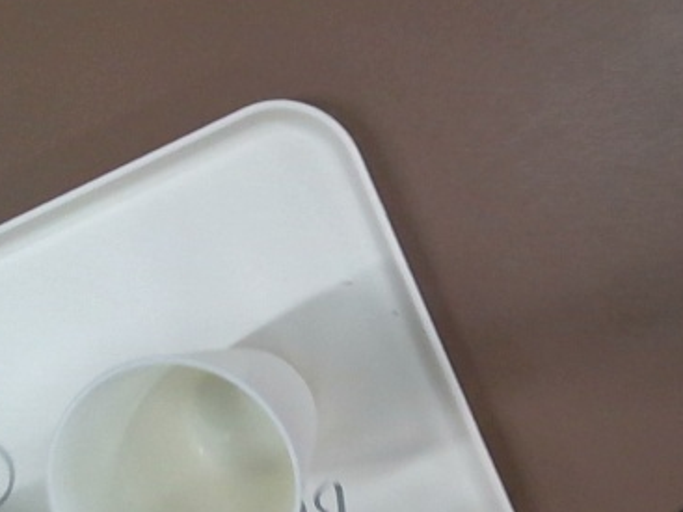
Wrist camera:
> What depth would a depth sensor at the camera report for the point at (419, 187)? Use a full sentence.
From where the picture was taken, the point at (419, 187) is about 28.3 cm away.
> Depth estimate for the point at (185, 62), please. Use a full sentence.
Measured from the camera, the point at (185, 62) is 29.7 cm away.
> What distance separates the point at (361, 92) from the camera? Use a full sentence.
The picture puts the point at (361, 92) at a depth of 28.6 cm.
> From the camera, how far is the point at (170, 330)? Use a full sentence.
The point at (170, 330) is at a depth of 30.0 cm.
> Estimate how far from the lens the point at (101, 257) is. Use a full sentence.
The point at (101, 257) lies at roughly 30.4 cm from the camera.
